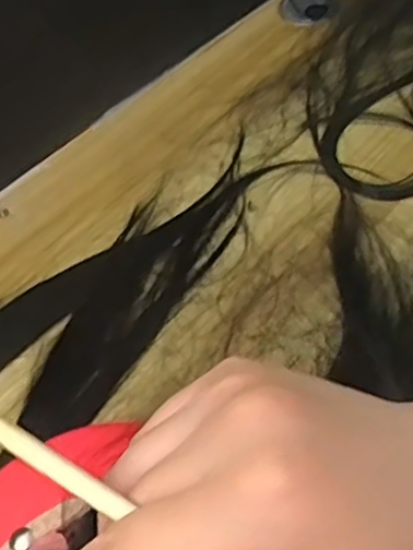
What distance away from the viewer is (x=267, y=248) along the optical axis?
20.79 inches

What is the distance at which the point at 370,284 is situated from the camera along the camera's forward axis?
486 millimetres

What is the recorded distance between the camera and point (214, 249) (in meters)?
0.538

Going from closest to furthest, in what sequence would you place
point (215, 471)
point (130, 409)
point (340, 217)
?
point (215, 471) < point (130, 409) < point (340, 217)

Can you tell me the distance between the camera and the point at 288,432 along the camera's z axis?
17.5cm

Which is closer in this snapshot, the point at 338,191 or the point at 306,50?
the point at 338,191

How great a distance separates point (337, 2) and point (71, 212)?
1.133 ft

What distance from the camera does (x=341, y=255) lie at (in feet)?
1.650

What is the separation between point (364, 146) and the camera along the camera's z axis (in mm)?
569

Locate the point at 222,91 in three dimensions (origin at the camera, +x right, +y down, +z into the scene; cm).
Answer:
(1.5, -16.9, 65.1)

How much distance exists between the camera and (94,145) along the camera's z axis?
62.6 cm

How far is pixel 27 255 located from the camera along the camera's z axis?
558mm

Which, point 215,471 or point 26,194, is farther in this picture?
point 26,194

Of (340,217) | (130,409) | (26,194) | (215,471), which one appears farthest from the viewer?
(26,194)

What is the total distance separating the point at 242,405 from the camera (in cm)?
18.1

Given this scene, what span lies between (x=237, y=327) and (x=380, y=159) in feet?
0.610

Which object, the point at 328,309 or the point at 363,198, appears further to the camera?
the point at 363,198

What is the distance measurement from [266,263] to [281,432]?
0.350m

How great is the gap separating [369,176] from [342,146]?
0.135 ft

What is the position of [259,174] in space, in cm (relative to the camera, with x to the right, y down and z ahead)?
(4.4, -8.2, 57.7)

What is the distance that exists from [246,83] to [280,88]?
46 millimetres

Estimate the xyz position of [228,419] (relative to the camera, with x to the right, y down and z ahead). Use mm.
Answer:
(6, 36, 180)

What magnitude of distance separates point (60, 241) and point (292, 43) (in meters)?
0.294
